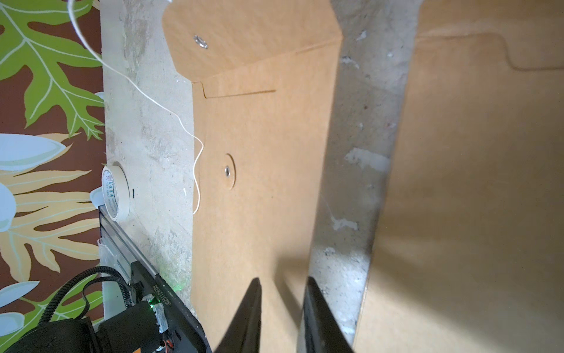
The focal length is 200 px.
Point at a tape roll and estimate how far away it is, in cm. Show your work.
Position in the image: (114, 181)
Opposite edges: (112, 165), (119, 220)
Span in the image = √((119 − 112)² + (220 − 165)²) = 55 px
True span ≈ 9.3 cm
Depth = focal length × true span ÷ span in the image = 200 × 9.3 ÷ 55 = 33.8 cm
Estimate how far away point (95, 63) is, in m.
0.394
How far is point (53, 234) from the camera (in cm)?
40.3
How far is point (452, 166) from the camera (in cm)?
8.9
